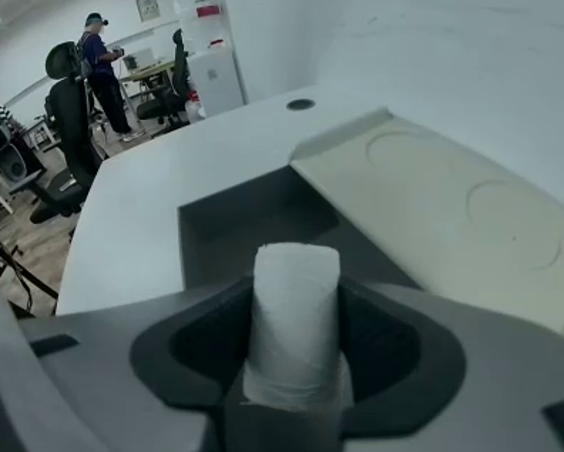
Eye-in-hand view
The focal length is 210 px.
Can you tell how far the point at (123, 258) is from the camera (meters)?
0.228m
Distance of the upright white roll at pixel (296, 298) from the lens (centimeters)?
8.9cm
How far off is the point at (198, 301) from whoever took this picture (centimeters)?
7.5cm
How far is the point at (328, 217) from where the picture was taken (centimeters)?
20.8cm
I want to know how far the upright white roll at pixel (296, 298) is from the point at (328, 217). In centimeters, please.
13.1cm
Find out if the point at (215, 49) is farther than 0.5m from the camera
Yes
